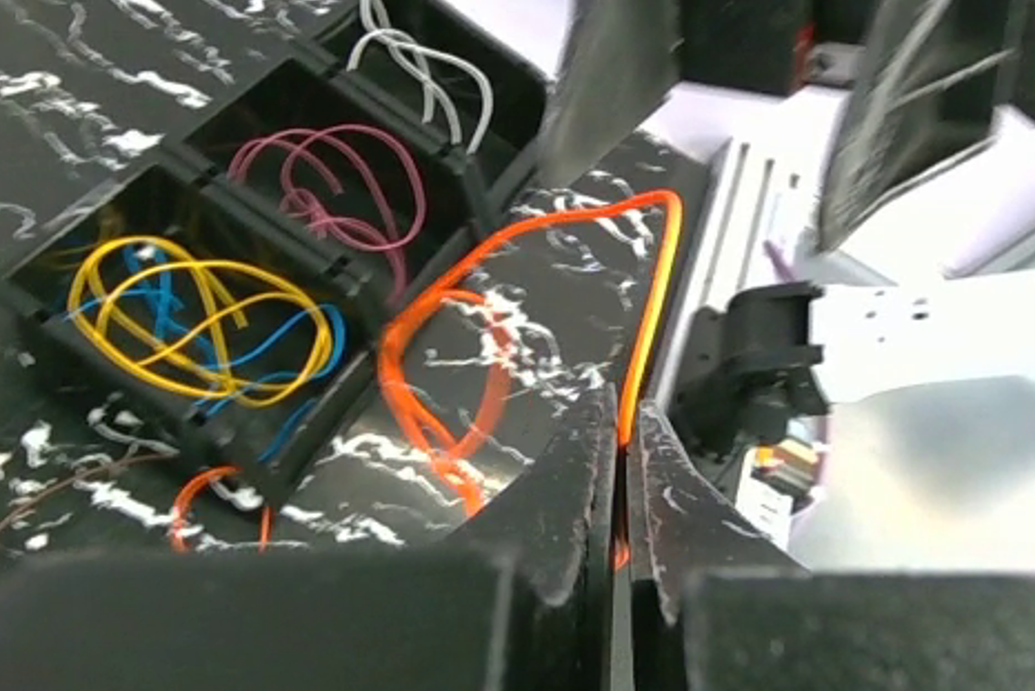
Question: What's the minimum gripper opening that fits around the black compartment box at pixel x=163, y=198?
Answer: 0.123 m.

Question: Can you estimate how long the black compartment box at pixel x=163, y=198 is?
Answer: 0.182 m.

Question: What's the distance from my viewpoint to the black compartment box at pixel x=163, y=198?
Answer: 0.499 m.

